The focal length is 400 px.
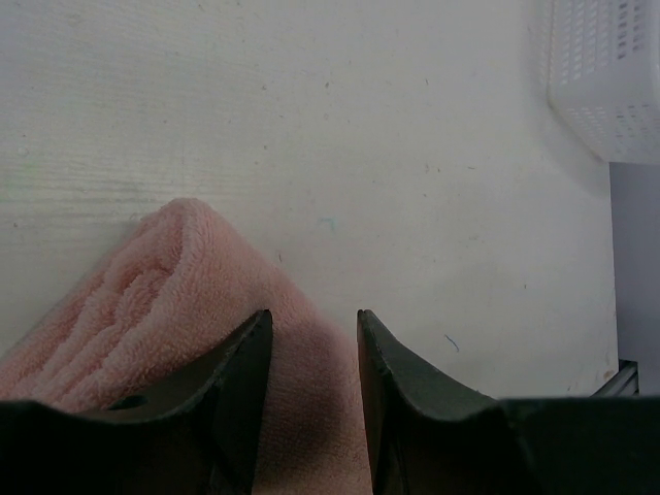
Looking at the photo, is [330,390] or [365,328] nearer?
[365,328]

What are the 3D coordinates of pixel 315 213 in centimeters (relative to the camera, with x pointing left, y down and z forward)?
(1.2, -2.1, 22.6)

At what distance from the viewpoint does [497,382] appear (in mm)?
358

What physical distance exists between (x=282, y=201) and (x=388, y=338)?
0.12 metres

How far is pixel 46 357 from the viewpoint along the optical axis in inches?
5.18

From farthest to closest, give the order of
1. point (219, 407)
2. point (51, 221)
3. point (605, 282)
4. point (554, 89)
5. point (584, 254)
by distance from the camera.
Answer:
point (605, 282) > point (584, 254) > point (554, 89) > point (51, 221) > point (219, 407)

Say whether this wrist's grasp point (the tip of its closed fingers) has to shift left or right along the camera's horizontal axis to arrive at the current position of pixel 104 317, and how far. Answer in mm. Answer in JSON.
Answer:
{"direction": "left", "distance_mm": 70}

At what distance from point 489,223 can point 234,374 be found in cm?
31.2

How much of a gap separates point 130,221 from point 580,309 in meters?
0.52

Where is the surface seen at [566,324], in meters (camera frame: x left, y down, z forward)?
(-0.270, 0.086, 0.469)

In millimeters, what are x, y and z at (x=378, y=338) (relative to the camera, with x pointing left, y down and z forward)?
(-12, 24, 111)

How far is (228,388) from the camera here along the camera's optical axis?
3.31 inches

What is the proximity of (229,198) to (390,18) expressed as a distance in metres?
0.18

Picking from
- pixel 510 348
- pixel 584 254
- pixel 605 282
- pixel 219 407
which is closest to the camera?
pixel 219 407

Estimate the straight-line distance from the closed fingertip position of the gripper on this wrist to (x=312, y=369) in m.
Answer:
0.02

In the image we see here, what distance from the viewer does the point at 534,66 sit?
428mm

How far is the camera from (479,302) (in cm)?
34.0

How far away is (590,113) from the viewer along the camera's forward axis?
435mm

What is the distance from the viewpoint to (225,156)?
19.1cm

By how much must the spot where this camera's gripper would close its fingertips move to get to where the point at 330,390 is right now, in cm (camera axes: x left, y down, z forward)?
(-0.6, 3.0, 0.8)

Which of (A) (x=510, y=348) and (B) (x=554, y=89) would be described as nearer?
(A) (x=510, y=348)

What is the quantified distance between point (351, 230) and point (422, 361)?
15.3 cm

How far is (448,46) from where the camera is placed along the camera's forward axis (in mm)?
319

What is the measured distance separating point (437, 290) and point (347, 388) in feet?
0.53

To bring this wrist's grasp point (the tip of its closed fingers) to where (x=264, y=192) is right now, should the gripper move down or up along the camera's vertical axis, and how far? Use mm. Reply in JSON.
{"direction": "up", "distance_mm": 54}

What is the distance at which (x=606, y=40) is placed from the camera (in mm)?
393

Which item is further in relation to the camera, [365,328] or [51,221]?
[51,221]
